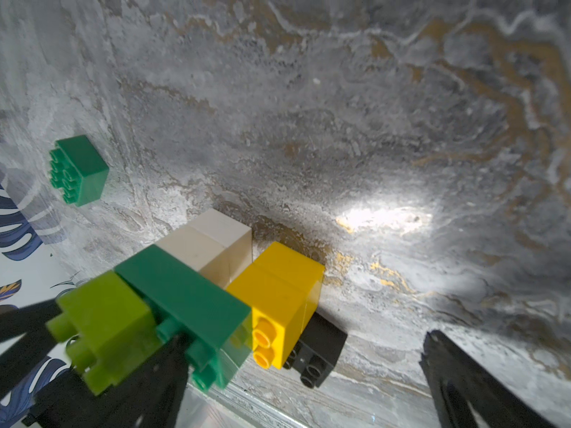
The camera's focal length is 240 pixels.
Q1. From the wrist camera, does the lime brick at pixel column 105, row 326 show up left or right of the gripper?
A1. left

